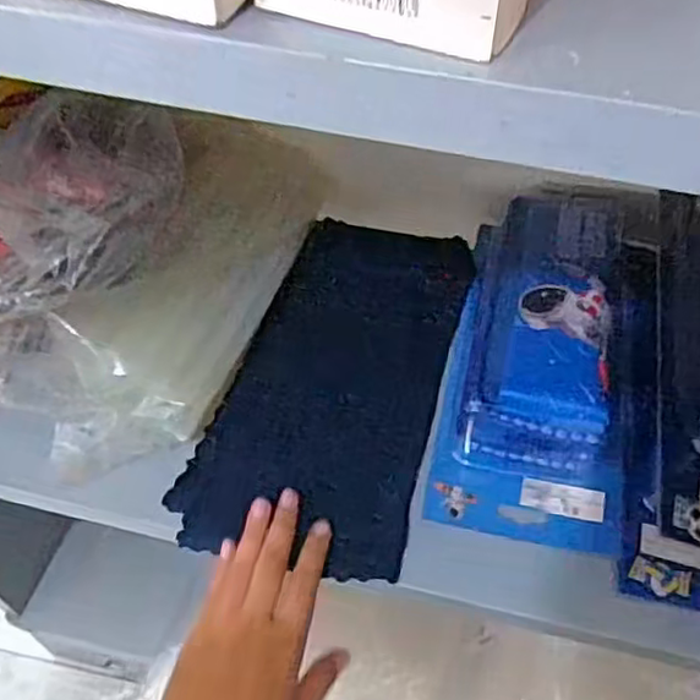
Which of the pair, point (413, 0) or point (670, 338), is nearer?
point (413, 0)

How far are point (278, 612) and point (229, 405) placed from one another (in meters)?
0.154

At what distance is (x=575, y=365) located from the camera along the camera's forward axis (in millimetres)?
462

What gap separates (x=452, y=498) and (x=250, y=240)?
241 millimetres

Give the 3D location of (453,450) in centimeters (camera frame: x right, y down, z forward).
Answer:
(6.7, 6.5, 49.6)

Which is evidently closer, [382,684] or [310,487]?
[310,487]

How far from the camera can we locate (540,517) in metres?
0.469

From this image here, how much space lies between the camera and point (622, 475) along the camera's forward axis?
1.512 ft

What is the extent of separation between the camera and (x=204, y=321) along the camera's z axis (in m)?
0.527

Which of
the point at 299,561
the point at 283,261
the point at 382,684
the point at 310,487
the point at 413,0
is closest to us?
the point at 413,0

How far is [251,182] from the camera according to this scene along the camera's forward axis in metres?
0.584

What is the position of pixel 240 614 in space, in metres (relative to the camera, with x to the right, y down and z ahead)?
(-0.060, 0.144, 0.418)

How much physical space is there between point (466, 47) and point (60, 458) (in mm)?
393

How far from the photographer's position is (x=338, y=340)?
1.849ft

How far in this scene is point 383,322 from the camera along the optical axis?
22.52 inches

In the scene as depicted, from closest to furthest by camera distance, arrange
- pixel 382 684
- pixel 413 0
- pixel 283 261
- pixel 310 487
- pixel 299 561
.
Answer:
1. pixel 413 0
2. pixel 299 561
3. pixel 310 487
4. pixel 283 261
5. pixel 382 684

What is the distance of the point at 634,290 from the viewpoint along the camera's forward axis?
494mm

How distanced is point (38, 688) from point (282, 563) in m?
0.615

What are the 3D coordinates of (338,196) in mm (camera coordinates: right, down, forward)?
(-9, -122, 615)

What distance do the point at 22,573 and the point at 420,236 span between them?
0.532 meters

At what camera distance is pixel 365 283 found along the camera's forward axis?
23.19 inches

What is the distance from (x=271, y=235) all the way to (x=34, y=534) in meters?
0.438
